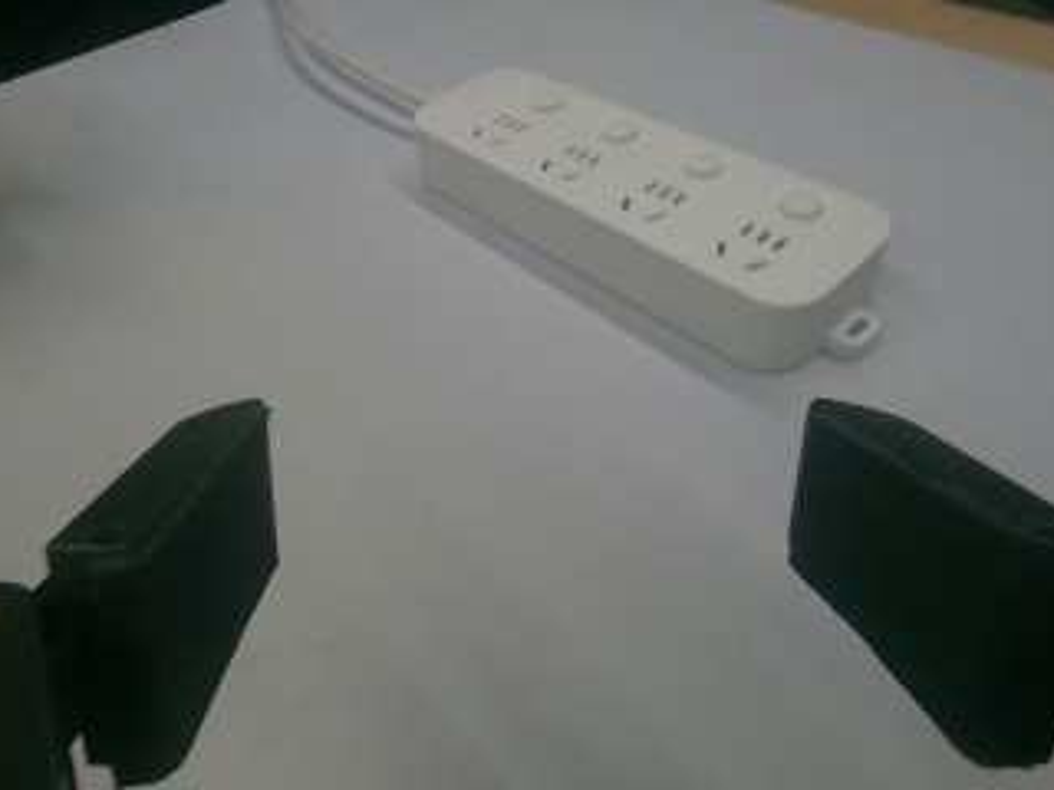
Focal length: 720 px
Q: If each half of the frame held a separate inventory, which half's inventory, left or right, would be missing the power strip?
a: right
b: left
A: b
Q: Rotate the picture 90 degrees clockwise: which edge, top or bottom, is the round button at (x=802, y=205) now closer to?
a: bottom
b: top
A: a
